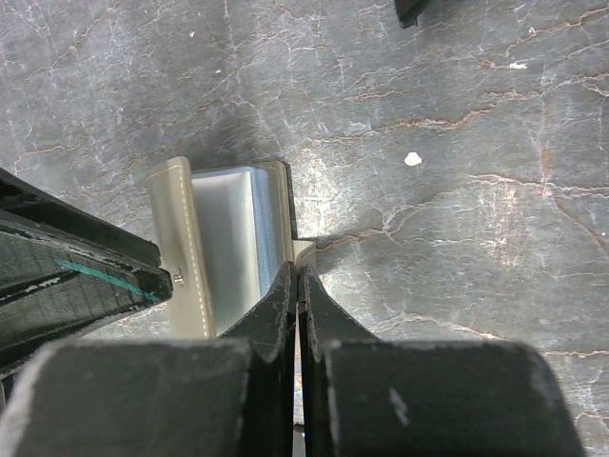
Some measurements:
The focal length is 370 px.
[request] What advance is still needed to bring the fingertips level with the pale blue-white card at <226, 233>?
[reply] 4.2 centimetres ahead.
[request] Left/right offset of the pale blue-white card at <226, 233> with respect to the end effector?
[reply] Something like 3.7 centimetres left.
